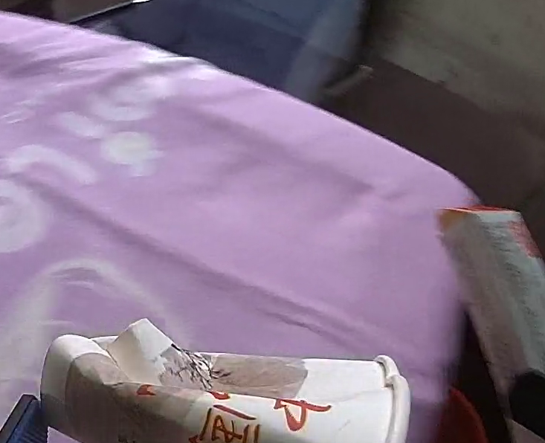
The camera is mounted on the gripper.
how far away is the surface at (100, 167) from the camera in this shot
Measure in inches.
10.2 inches.
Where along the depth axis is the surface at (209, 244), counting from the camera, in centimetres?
23.4 centimetres.
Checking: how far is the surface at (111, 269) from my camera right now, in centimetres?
21.2 centimetres.
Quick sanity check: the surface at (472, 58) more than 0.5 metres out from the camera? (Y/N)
Y.
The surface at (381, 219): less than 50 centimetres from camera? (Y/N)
Y.
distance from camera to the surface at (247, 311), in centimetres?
21.0 centimetres.
